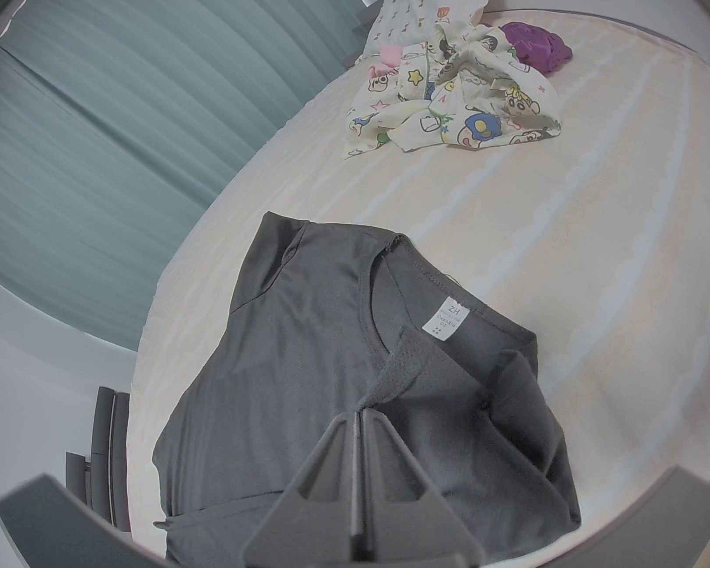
Please verify whether the lens is less than 9 inches from the point at column 259, row 270. True or false?
Answer: False.
Estimate, in the real 3D scene, the distance from the point at column 333, row 412 to the point at column 259, row 270. Measure in inches. Leave out the unit.
Answer: 8.1
quick check: the point at column 169, row 452 or the point at column 506, row 337 closer to cam?
Answer: point at column 506, row 337
Does the point at column 343, row 211 lie farther from the camera than the point at column 333, row 412? True or false?
Answer: True.
depth of the point at column 312, row 401
Measure in inches. Leave out the unit.
Answer: 7.0
How far from the camera would you say the point at column 422, row 292 is in inches? Leave out the unit.
Answer: 6.8
